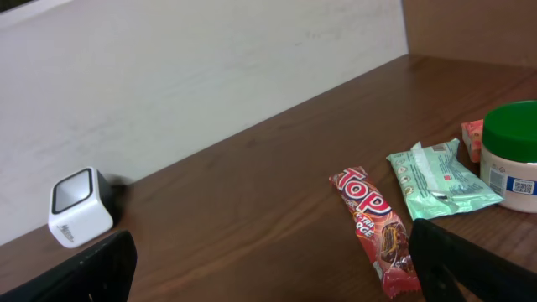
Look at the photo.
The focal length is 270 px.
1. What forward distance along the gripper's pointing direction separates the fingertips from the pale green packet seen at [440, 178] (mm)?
Approximately 157 millimetres
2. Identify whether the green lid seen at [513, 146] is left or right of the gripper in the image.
Right
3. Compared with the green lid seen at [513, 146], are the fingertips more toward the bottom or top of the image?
Bottom
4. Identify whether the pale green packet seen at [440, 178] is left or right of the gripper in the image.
Right
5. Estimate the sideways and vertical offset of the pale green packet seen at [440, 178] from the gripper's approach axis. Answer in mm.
169 millimetres to the right, then 63 millimetres down
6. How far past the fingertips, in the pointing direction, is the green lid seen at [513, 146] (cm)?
Approximately 11.8 centimetres
